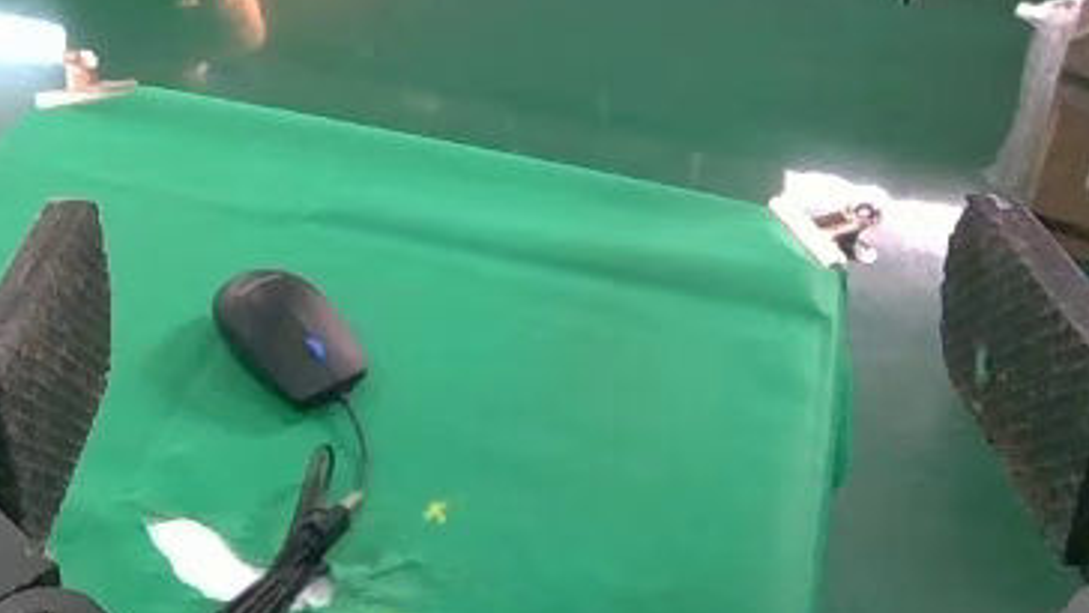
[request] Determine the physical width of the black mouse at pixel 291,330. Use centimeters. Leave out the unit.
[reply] 6.1
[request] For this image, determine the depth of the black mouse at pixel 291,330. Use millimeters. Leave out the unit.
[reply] 729
